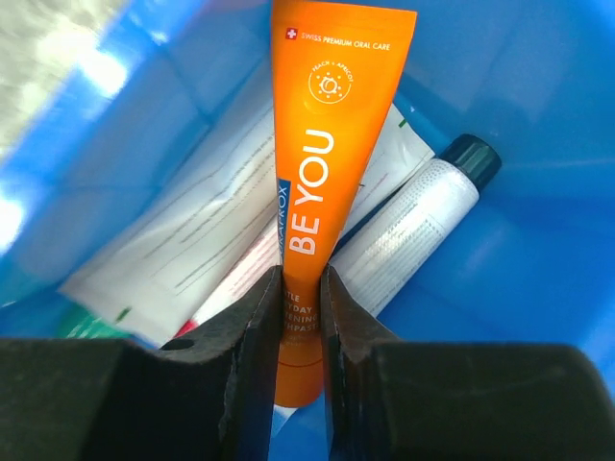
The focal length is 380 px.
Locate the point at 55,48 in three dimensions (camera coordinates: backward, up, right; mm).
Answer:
(-166, 80, -115)

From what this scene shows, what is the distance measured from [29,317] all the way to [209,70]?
9.9 cm

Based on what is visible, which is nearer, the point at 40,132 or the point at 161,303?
the point at 40,132

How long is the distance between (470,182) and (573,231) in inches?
2.02

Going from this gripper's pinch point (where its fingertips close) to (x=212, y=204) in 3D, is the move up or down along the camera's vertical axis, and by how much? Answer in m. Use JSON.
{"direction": "up", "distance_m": 0.028}

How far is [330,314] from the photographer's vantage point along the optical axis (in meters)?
0.095

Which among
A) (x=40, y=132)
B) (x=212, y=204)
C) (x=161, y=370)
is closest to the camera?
(x=161, y=370)

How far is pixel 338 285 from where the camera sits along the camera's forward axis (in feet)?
0.388

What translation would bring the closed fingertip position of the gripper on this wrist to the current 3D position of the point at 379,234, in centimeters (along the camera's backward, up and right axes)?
(-3.6, 1.5, 3.7)

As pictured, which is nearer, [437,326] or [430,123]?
[437,326]

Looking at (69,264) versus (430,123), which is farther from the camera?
(430,123)

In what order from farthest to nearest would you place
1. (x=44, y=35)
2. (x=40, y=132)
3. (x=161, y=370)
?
1. (x=44, y=35)
2. (x=40, y=132)
3. (x=161, y=370)

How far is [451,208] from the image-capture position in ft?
0.588

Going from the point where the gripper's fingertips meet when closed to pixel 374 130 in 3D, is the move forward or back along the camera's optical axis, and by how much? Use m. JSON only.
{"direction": "back", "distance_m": 0.032}

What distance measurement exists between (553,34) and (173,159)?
12.3 cm

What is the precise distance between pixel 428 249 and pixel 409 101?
74 mm

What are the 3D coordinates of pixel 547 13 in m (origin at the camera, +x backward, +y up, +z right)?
(-0.102, 0.058, 0.063)

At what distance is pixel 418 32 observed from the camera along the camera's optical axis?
142 millimetres

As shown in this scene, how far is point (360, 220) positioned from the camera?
0.613 ft

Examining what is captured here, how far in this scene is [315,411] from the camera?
201 millimetres

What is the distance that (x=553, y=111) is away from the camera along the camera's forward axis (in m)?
0.131

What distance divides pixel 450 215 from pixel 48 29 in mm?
200

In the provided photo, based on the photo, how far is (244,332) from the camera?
0.270 ft

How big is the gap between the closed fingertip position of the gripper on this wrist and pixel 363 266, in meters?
0.045

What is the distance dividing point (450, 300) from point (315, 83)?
0.115 metres

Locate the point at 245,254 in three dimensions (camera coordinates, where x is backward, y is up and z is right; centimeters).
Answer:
(-16.2, -1.1, -2.9)

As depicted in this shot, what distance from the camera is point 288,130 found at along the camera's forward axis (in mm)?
116
